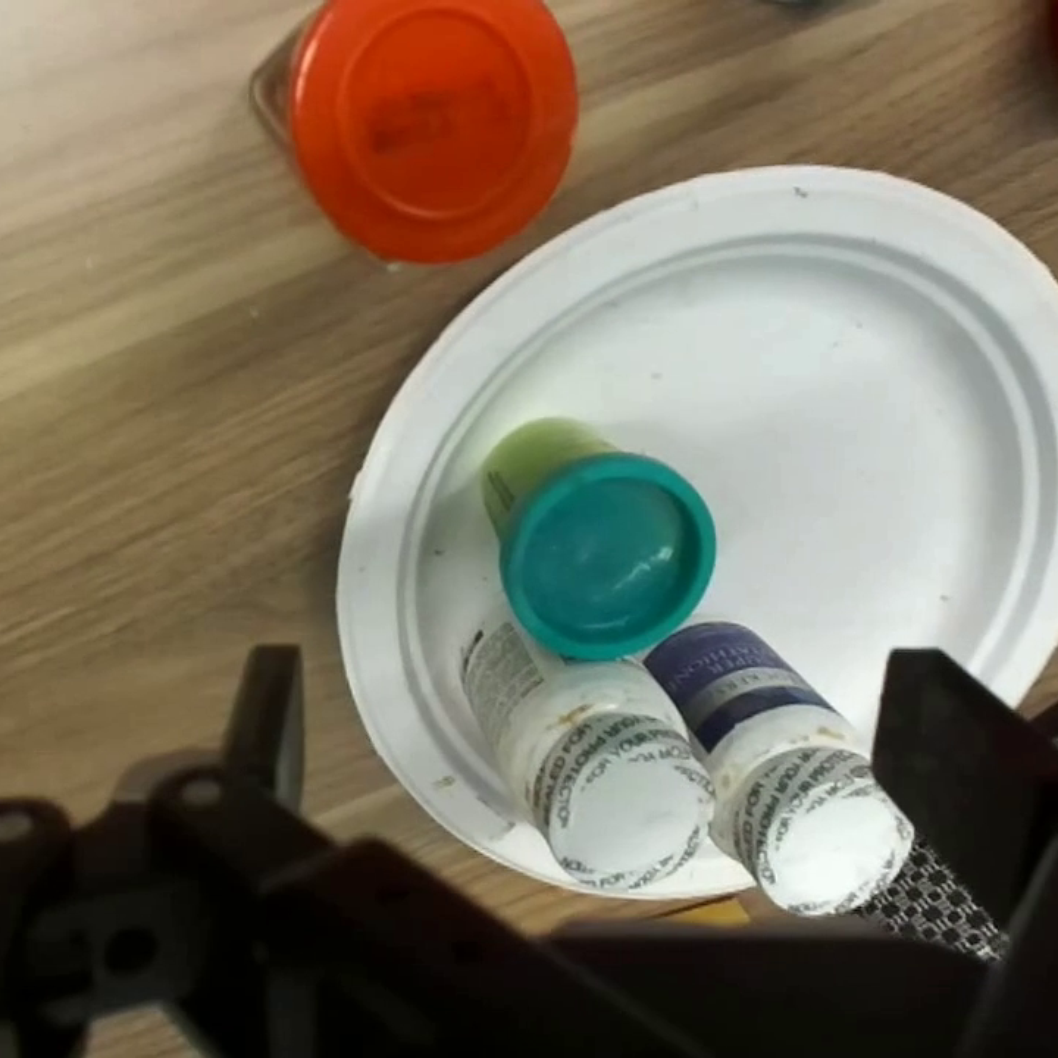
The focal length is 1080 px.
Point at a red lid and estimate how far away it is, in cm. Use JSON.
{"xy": [435, 78], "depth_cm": 15.9}
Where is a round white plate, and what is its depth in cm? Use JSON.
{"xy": [794, 325], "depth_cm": 29.1}
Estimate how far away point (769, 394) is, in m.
0.299
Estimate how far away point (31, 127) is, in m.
0.251
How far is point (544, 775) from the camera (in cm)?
24.8
